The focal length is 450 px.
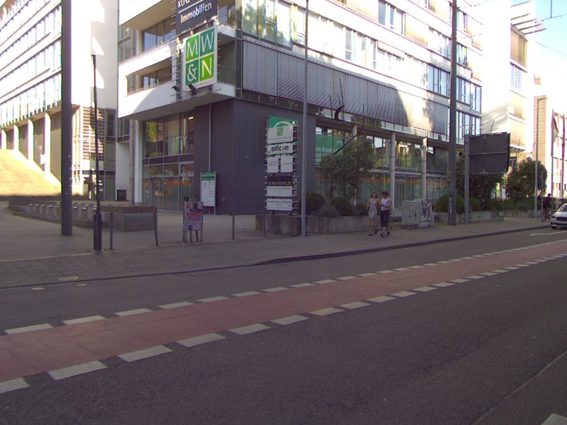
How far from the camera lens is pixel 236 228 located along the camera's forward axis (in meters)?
17.7

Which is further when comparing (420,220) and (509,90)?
(509,90)

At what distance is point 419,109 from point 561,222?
15.8m

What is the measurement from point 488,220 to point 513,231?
5.31 meters

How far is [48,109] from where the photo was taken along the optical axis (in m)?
44.1

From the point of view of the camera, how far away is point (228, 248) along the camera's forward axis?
12.9 metres

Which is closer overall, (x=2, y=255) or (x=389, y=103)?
(x=2, y=255)

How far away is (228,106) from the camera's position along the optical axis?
24.7 metres

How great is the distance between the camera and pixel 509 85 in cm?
5297

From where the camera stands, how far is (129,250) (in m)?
11.7

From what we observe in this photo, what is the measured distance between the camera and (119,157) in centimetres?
4429

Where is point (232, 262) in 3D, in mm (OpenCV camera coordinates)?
(-1302, 1214, 11354)

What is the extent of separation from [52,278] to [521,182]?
38229 millimetres

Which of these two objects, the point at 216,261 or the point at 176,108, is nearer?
the point at 216,261

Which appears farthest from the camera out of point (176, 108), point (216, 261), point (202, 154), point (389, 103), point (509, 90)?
point (509, 90)

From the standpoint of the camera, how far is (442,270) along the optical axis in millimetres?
10377

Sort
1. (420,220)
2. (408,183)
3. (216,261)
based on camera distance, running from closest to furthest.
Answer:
(216,261) → (420,220) → (408,183)

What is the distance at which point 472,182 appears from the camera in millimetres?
29954

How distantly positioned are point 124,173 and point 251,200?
79.6ft

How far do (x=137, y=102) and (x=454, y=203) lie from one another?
65.3 ft

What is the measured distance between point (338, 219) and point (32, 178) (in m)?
36.4

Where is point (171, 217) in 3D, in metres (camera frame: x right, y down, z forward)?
(-5.51, 0.23, 21.77)

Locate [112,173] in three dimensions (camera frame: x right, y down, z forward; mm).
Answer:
(-17204, -3792, 43864)
